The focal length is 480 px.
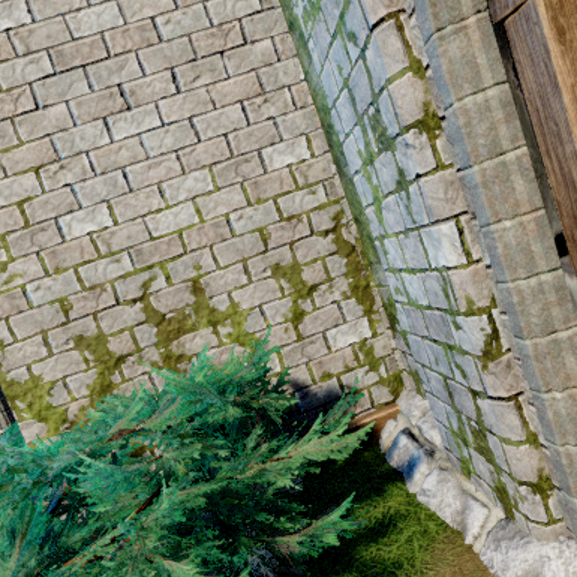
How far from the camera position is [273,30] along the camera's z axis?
380 cm

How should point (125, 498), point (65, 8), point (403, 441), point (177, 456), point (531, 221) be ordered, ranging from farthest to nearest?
point (65, 8), point (403, 441), point (177, 456), point (125, 498), point (531, 221)

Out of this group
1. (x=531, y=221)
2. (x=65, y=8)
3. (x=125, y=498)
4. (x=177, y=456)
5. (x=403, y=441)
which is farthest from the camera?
(x=65, y=8)

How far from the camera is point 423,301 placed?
2.28 metres

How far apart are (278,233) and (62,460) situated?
2168 millimetres

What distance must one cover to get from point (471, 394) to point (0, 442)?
3843 millimetres

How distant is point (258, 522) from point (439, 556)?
0.94 meters

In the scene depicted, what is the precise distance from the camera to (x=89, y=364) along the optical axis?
12.3 feet

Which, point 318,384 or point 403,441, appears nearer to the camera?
point 403,441

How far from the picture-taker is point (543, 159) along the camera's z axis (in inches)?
55.3

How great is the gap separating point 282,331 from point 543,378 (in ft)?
8.43

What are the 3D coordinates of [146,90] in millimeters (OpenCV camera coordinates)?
(-1053, -1463, 3729)

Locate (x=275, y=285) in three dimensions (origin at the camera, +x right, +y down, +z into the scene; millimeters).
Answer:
(-99, -11, 3848)

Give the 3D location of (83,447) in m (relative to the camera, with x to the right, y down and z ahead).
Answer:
(-1.15, 0.91, 2.72)

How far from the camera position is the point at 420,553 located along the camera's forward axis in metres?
2.35

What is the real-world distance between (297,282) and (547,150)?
2.60 meters

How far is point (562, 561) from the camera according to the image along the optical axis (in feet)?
5.86

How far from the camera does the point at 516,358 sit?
1.81 meters

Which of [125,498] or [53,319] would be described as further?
[53,319]

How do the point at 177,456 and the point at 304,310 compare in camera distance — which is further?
the point at 304,310

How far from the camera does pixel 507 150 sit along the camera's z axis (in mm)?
1361

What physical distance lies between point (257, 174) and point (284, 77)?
0.77 m

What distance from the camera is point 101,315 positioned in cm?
374
